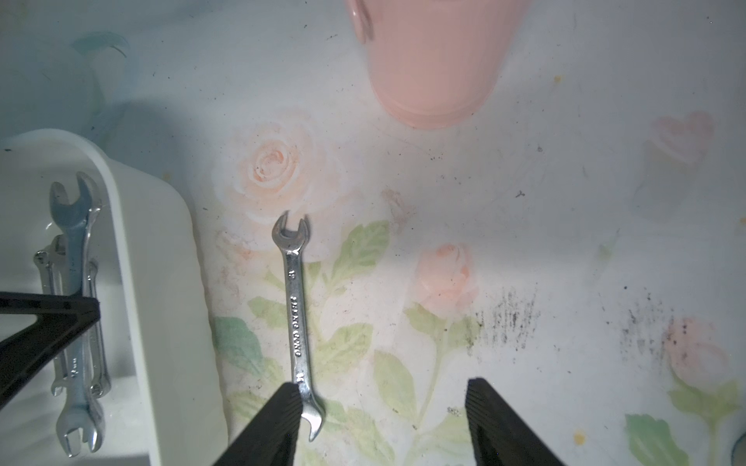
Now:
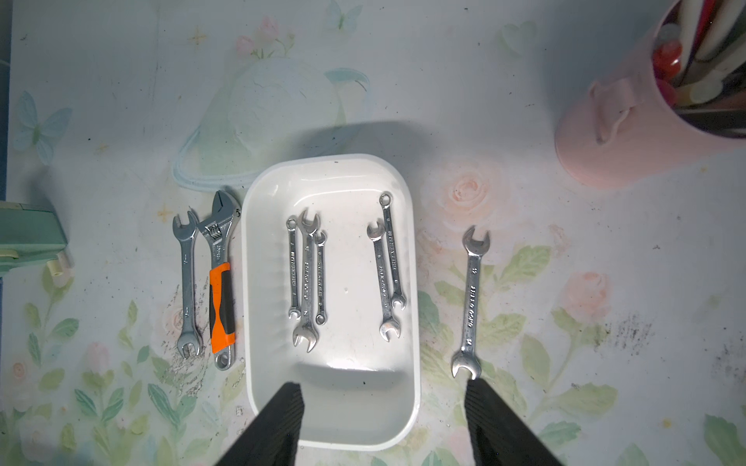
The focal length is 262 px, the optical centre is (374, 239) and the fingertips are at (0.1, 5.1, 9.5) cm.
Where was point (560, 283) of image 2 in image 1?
[408, 268]
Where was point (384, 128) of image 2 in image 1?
[155, 102]
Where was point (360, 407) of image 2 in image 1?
out of view
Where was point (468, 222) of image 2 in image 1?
[279, 208]
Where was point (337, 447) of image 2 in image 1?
out of view
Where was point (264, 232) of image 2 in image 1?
out of view
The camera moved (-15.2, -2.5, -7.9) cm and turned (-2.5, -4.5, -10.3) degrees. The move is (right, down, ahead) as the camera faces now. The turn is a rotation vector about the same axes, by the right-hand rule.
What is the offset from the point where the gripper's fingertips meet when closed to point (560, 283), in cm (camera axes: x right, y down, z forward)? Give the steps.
In image 1: (408, 268)
Lens distortion: small
Corrected for the turn = (408, 268) rotated by (2.5, 4.5, 10.3) degrees = (424, 264)
Shift in x = 424 - 560 = -136 px
Pixels from centre = 424 - 374 = 50 px
Depth = (focal length * move right - pixels from centre * move ahead) / shift = (262 * (-15.2) - 50 * (-7.9)) / (-136) = (-3982.4 - (-395)) / (-136) = -3587.4 / (-136) = 26.4 cm
Right of the camera ~ 18.7 cm
Down from the camera ~ 4.1 cm
From the fingertips = (right, down, depth) - fingertips = (18.7, 4.1, 26.4) - (0.1, 5.1, 9.5) = (18.6, -1.0, 16.9) cm
If I closed now, would that point be between the fingertips? no
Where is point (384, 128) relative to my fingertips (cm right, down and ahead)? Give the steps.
In image 1: (155, 102)
Lens distortion: small
Corrected for the turn = (155, 102) rotated by (2.5, 4.5, 10.3) degrees = (210, 61)
Shift in x = 210 - 384 = -174 px
Pixels from centre = 210 - 374 = -164 px
Depth = (focal length * move right - pixels from centre * move ahead) / shift = (262 * (-15.2) - (-164) * (-7.9)) / (-174) = (-3982.4 - 1295.6) / (-174) = -5278 / (-174) = 30.3 cm
Right of the camera ~ 1.1 cm
Down from the camera ~ -11.9 cm
From the fingertips = (right, down, depth) - fingertips = (1.1, -11.9, 30.3) - (0.1, 5.1, 9.5) = (1.0, -17.0, 20.8) cm
If I closed now, would that point be between the fingertips? no
